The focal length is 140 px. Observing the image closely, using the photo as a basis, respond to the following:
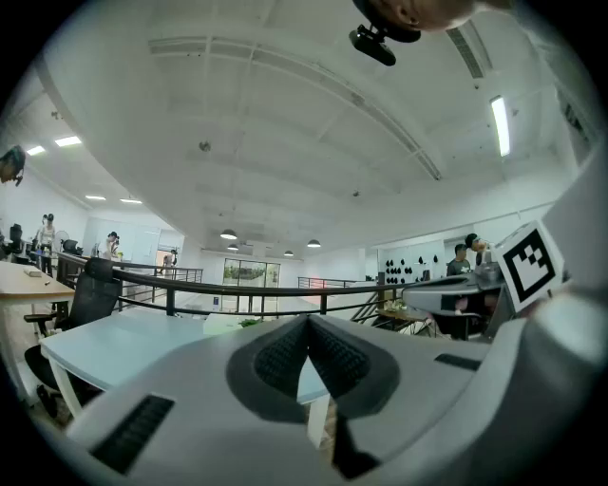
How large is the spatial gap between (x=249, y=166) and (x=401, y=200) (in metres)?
4.143

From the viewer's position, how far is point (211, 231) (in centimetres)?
644.0

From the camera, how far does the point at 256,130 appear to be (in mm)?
2179

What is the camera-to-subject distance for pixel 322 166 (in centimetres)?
310.5

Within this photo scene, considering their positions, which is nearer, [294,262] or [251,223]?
[251,223]

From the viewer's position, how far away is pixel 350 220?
5.229m

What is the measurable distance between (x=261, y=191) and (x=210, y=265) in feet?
16.118

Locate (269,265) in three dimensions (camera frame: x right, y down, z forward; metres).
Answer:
(-1.825, 1.118, 7.434)

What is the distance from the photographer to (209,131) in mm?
2050

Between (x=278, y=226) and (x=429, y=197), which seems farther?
(x=278, y=226)

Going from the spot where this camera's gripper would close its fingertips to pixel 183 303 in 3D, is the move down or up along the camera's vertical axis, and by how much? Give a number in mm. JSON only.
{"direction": "down", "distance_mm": 1927}

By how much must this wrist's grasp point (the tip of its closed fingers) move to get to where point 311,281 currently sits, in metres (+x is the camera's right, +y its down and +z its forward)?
(0.349, 1.751, 6.690)

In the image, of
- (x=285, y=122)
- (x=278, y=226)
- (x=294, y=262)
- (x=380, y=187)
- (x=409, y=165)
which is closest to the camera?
(x=285, y=122)

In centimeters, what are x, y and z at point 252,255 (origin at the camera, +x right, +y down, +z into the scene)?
(-266.3, 59.7, 715.6)

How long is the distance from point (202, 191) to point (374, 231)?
5.725 meters

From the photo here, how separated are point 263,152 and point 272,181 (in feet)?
3.322

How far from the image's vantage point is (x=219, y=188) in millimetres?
3913

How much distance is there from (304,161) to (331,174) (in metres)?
0.757

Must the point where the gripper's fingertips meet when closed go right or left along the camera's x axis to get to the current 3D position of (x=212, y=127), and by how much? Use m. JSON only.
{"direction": "left", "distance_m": 1.730}

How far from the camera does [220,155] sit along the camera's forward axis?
271.5 cm

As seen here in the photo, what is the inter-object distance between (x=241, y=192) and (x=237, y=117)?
2521mm

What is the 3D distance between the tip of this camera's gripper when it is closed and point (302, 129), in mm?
2959

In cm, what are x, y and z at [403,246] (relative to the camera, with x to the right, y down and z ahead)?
(390.4, 7.9, 497.3)

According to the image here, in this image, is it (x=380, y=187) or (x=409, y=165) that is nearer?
(x=409, y=165)

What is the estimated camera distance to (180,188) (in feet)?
9.619

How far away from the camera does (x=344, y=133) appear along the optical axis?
7.104ft

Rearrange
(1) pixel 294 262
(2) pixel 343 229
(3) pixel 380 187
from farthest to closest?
(1) pixel 294 262, (2) pixel 343 229, (3) pixel 380 187
